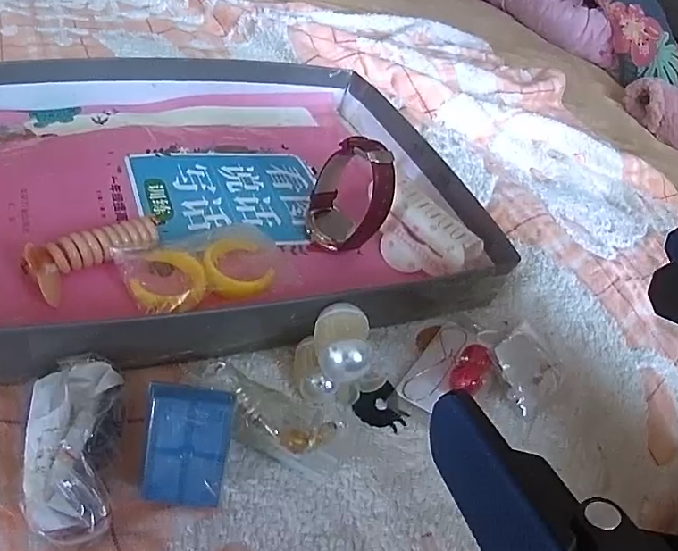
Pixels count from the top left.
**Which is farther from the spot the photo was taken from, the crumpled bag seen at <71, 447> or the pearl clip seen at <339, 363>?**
The pearl clip is more distant.

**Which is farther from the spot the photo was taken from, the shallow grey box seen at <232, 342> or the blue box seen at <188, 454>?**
The shallow grey box is more distant.

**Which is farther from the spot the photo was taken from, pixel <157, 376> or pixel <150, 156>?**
Pixel <150, 156> is more distant.

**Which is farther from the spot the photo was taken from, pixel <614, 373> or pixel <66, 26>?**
Pixel <66, 26> is more distant.

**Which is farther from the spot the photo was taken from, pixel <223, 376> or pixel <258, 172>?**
Pixel <258, 172> is more distant.

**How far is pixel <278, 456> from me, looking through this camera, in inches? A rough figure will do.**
Looks like 9 inches.

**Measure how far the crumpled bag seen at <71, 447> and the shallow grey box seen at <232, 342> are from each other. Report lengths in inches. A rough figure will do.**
approx 4 inches

